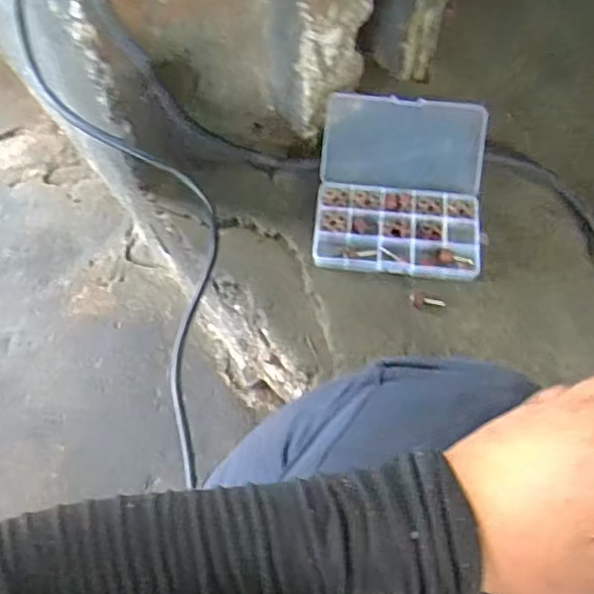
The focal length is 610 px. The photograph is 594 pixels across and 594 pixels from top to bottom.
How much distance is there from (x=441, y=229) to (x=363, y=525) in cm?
45.7

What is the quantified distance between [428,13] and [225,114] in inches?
9.44

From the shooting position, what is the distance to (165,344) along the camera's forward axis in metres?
0.848

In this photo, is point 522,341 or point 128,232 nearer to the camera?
point 522,341

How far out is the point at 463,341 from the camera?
0.609 m

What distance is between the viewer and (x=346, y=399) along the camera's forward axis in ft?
1.280

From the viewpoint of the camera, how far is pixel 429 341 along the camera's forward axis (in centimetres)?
61.2

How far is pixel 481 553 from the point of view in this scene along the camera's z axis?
0.801ft

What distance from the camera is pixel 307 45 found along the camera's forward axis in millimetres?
610

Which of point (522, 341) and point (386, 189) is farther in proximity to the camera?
point (386, 189)

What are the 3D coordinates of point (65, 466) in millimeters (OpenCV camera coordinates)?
(-294, 216, 782)

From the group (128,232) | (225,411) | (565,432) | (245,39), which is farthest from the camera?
(128,232)

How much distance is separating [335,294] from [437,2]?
1.049 feet

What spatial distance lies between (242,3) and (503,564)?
53.2 cm

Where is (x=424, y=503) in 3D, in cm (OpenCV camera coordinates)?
(5.2, 8.4, 24.8)

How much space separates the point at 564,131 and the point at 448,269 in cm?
25.9

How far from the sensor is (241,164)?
0.700 metres

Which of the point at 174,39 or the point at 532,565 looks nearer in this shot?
the point at 532,565

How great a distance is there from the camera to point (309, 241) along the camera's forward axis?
0.666 meters

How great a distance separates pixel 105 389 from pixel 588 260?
615mm

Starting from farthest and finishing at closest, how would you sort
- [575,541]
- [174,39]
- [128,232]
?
[128,232] > [174,39] > [575,541]

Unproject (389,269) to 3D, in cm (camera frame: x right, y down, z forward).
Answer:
(9.6, -2.9, 63.8)

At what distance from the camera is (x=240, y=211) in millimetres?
684
